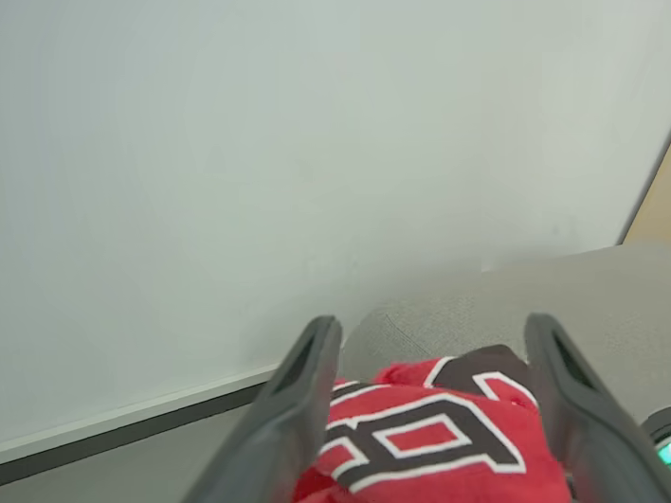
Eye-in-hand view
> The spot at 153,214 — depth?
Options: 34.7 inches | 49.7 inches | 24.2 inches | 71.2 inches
24.2 inches
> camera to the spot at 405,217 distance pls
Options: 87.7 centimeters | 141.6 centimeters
87.7 centimeters
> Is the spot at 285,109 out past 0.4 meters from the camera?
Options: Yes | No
Yes
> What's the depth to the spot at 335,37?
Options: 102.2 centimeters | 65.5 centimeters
65.5 centimeters
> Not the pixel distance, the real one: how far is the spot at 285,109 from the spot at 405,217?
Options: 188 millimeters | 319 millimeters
319 millimeters
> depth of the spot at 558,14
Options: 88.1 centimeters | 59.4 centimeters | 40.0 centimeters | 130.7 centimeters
88.1 centimeters
